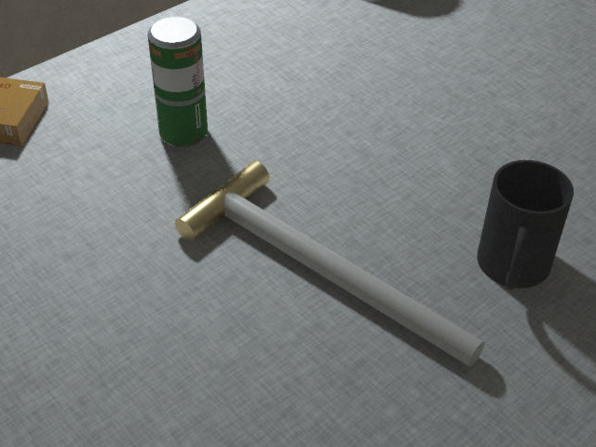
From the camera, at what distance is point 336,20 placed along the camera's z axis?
1183 millimetres

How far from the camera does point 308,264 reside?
2.846 feet

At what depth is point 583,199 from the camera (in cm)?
95.4

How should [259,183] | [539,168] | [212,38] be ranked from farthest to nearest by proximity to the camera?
1. [212,38]
2. [259,183]
3. [539,168]

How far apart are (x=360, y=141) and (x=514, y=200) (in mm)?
204

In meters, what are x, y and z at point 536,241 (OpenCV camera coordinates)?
(0.211, 0.016, 0.824)

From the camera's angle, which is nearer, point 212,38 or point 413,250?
point 413,250

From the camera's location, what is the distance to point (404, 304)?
2.685 ft

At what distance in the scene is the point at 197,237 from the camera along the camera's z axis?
898mm

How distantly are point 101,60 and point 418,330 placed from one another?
54.2cm

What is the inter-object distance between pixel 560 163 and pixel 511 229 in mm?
207

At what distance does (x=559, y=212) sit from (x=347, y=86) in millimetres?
361

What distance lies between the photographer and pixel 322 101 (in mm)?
1064

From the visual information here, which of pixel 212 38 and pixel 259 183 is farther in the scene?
pixel 212 38

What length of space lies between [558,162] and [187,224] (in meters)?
0.404

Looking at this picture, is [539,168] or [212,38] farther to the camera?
[212,38]

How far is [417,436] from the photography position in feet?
2.471

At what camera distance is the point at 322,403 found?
774mm

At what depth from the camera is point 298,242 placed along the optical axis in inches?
34.31

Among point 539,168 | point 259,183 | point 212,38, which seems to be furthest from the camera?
point 212,38

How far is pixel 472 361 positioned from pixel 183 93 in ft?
1.300

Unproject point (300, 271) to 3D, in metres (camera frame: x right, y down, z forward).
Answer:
(0.002, 0.045, 0.879)

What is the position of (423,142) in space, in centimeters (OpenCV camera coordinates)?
(13.7, -8.8, 101.5)
